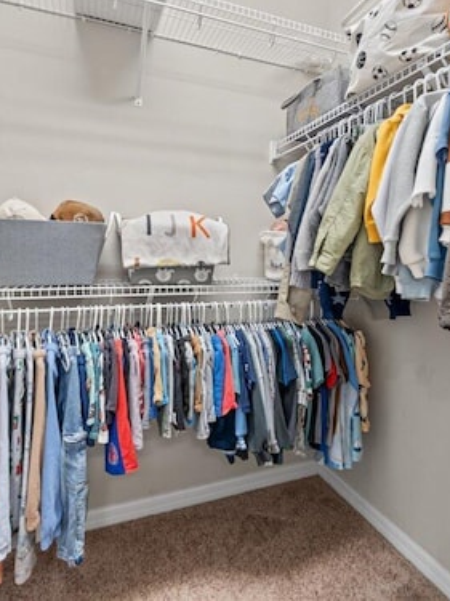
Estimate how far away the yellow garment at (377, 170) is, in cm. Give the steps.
Edges: (401, 104), (370, 244)
Physical span ~ 39.7 cm
Apparent span = sqrt((401 - 370)**2 + (244 - 104)**2) = 143 px
Focal length ~ 380 px
Depth = focal length * physical span / apparent span = 380 * 39.7 / 143 = 105.5 cm
